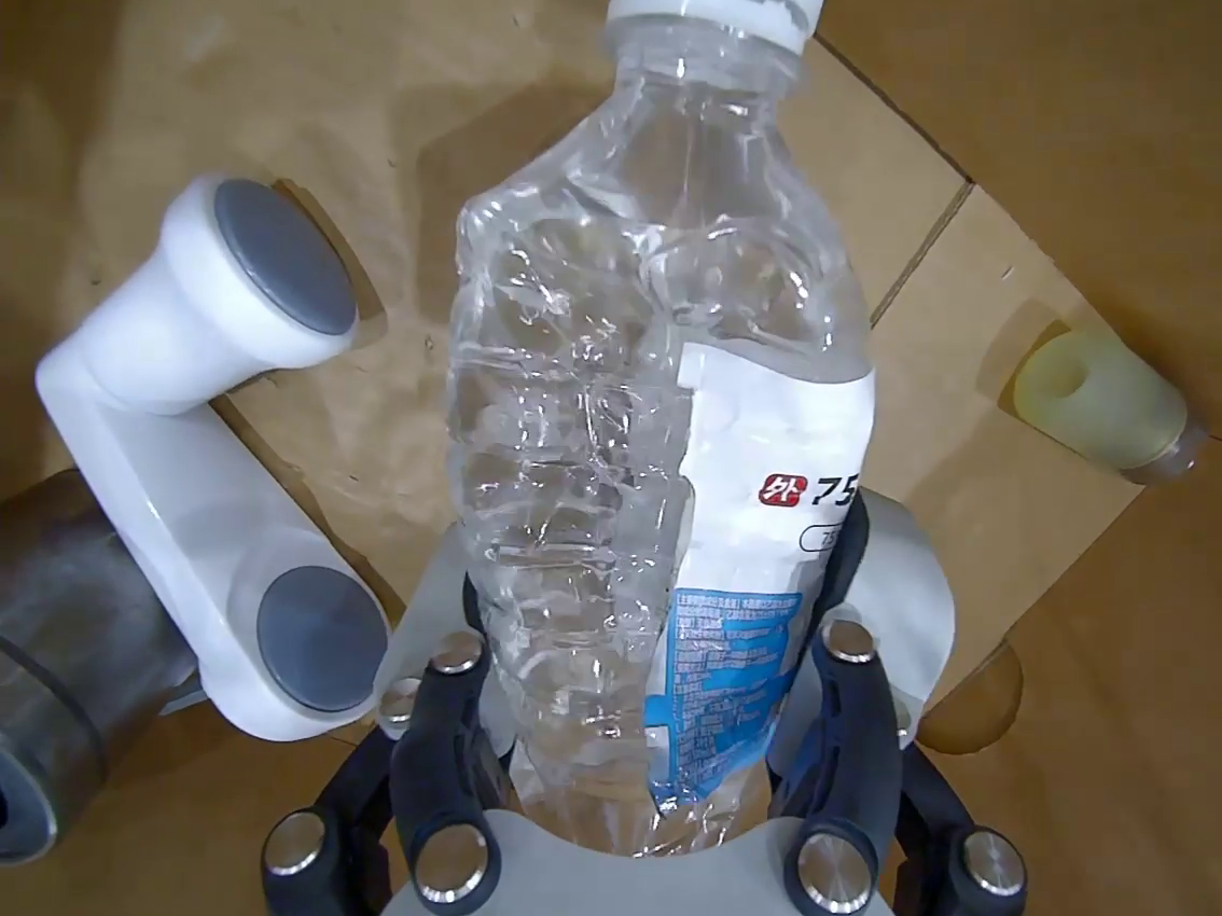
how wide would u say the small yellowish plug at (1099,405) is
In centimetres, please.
2.6 cm
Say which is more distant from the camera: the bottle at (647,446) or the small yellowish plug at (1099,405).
the small yellowish plug
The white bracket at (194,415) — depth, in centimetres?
10.1 cm
